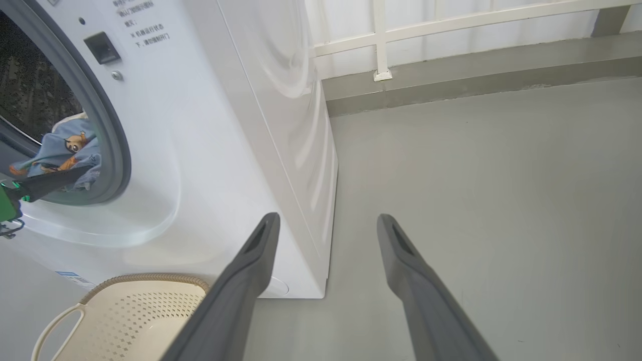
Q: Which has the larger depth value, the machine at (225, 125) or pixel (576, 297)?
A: pixel (576, 297)
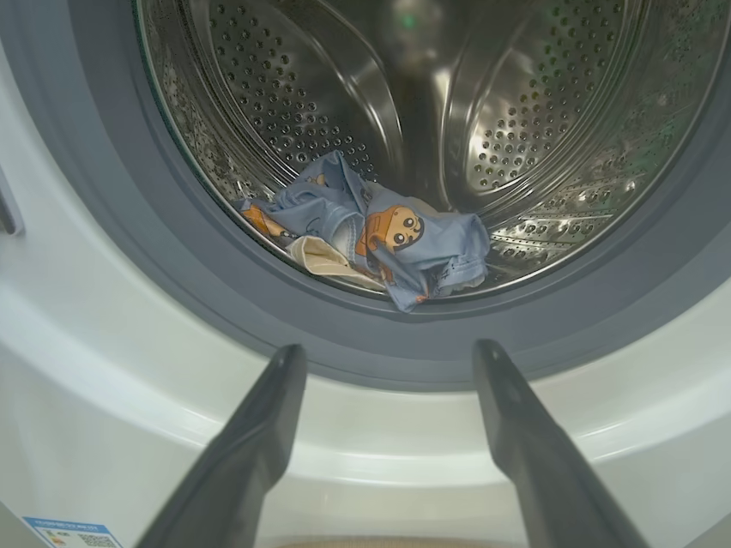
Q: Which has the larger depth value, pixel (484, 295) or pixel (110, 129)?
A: pixel (484, 295)
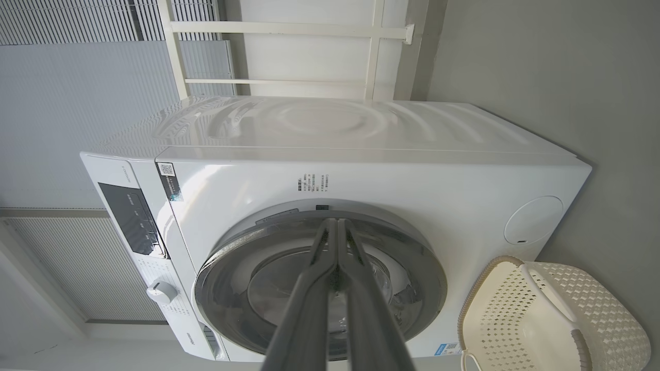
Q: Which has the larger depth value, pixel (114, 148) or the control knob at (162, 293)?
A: the control knob at (162, 293)
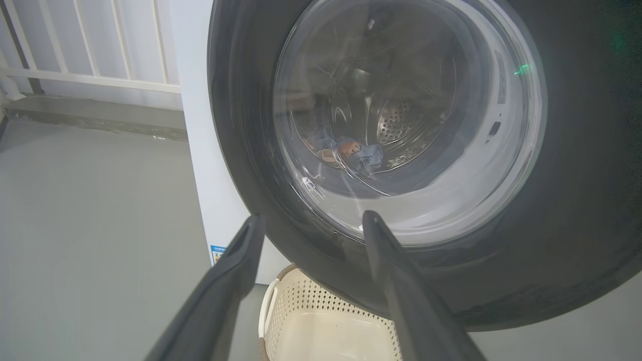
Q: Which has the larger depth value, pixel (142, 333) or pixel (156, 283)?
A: pixel (156, 283)
